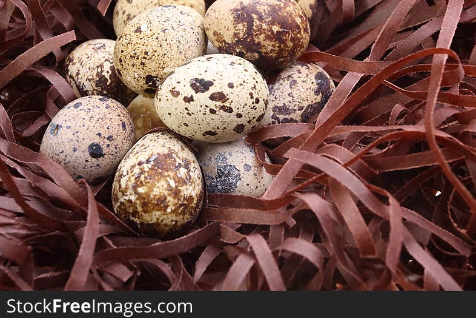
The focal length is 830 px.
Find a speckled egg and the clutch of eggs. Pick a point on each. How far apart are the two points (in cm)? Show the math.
Speckled egg: at (213, 98), depth ≈ 23.0 cm
Clutch of eggs: at (188, 94), depth ≈ 23.0 cm
Offset across the image ≈ 0.7 cm
Depth offset = 23.0 - 23.0 = 0.0 cm
Total distance = √(offset across the image² + depth offset²) = √(0.7² + 0.0²) = 0.7 cm
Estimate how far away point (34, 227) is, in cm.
22.0
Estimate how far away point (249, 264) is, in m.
0.206
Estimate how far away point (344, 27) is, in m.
0.291
